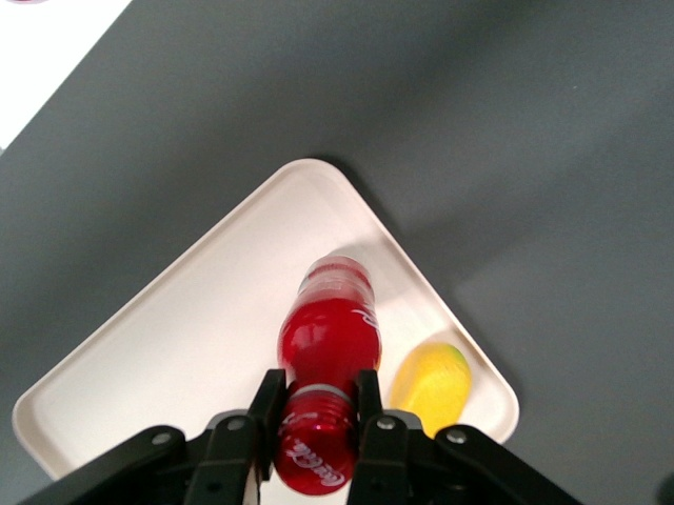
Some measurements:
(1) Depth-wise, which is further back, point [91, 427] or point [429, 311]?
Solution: point [91, 427]
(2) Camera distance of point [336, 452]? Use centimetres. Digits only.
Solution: 11.9
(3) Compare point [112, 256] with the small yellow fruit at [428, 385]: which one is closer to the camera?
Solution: small yellow fruit at [428, 385]
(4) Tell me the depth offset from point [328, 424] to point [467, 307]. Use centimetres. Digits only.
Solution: 18.0
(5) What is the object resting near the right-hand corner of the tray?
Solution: A yellow fruit with a greenish tip
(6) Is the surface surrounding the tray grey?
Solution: Yes, the surface surrounding the tray is grey.
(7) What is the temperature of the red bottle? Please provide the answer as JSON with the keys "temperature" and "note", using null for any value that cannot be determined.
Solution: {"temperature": null, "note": "The temperature of the bottle cannot be determined from the photo."}
